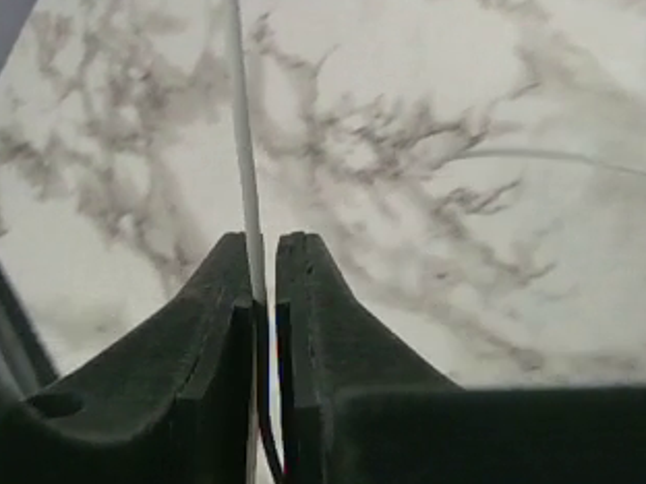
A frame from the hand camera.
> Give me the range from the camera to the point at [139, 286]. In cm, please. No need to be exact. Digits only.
41
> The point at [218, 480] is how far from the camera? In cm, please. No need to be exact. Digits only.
8
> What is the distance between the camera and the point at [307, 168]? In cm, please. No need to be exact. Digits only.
35
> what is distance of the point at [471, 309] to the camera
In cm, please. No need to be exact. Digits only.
28
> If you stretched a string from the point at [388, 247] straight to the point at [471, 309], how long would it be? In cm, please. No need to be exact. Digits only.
4
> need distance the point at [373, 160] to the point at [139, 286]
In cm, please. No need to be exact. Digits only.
15
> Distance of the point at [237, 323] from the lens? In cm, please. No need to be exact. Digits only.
10
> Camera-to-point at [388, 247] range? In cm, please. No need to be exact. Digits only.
31
